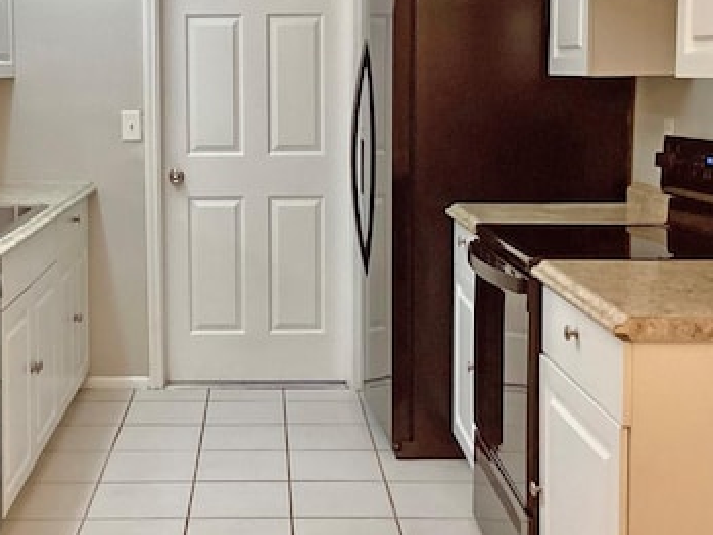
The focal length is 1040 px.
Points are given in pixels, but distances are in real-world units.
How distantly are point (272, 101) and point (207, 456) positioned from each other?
1522 mm

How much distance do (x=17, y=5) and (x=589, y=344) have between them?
9.64ft

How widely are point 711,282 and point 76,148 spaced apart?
2.76 metres

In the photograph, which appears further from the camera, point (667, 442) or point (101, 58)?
point (101, 58)

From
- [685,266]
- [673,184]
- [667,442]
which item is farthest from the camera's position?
[673,184]

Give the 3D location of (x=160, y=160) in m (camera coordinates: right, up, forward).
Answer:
(-0.82, 0.45, 4.27)

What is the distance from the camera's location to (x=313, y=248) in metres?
4.47

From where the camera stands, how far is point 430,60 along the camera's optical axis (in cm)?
346

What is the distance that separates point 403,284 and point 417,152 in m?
0.46

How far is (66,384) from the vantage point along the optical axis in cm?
380

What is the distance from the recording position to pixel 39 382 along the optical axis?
332 cm

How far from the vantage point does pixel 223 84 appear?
4303mm

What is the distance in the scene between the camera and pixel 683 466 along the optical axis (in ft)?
6.62

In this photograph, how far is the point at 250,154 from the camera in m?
4.37

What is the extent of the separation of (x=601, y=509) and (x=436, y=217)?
1.60 metres

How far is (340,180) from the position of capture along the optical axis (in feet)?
14.5

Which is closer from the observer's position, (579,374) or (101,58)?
(579,374)

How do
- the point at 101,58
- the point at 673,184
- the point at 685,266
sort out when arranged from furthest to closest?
the point at 101,58
the point at 673,184
the point at 685,266

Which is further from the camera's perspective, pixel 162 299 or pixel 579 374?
pixel 162 299

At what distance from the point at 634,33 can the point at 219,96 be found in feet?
6.06

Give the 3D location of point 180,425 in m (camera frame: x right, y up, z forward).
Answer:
(-0.67, -0.60, 3.98)

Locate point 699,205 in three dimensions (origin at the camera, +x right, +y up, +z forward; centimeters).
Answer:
(92, 17, 292)

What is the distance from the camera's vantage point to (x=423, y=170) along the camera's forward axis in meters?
3.53
